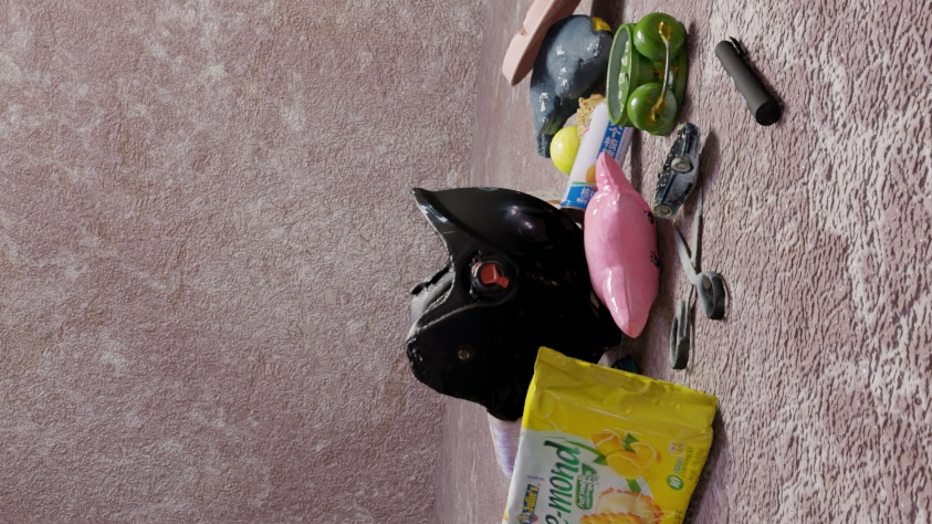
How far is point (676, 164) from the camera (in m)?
0.90
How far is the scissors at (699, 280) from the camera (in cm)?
90.9
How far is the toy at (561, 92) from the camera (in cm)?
132.4
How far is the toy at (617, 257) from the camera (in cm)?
101.2
